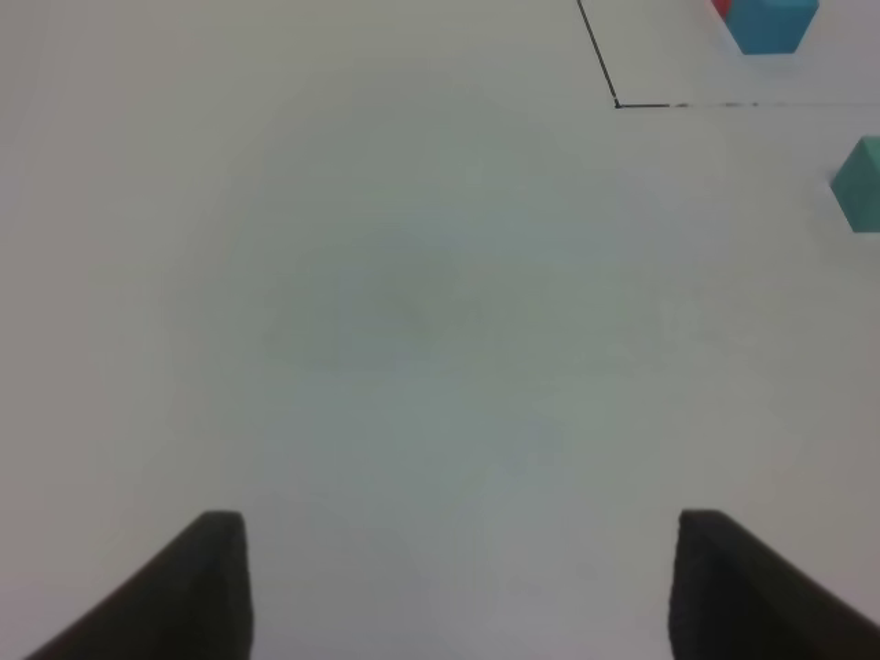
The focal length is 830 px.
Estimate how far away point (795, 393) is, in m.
0.425
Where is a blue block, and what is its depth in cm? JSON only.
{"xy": [765, 26], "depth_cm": 57.1}
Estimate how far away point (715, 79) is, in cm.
56.6
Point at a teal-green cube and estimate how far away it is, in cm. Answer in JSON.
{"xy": [857, 182], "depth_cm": 48.9}
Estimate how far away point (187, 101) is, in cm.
50.4
